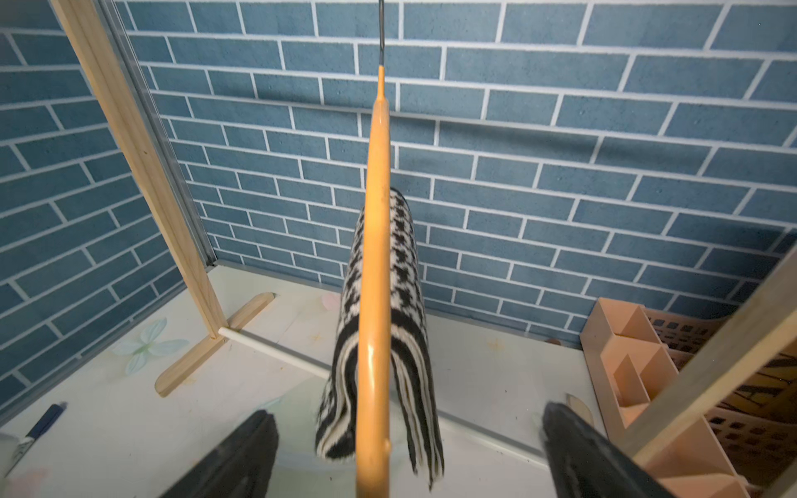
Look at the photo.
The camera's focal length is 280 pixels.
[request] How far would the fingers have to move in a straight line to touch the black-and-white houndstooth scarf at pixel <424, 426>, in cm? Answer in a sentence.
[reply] From the fingertips, the distance to the black-and-white houndstooth scarf at pixel <424, 426> comes to 1 cm.
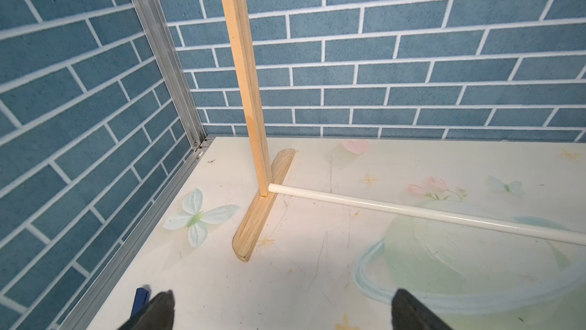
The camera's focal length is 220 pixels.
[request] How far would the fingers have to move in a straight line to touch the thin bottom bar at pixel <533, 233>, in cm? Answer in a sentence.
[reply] From the fingertips, the distance to the thin bottom bar at pixel <533, 233> comes to 37 cm.
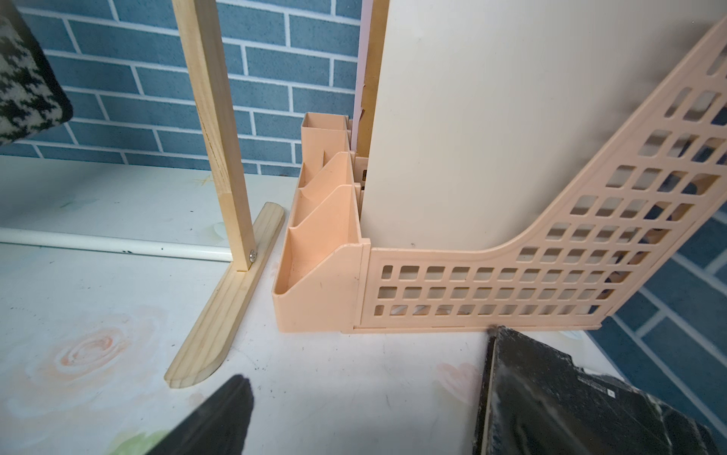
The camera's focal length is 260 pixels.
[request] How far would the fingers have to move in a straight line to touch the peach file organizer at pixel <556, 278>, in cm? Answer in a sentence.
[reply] From the fingertips, the distance to the peach file organizer at pixel <556, 278> comes to 20 cm.
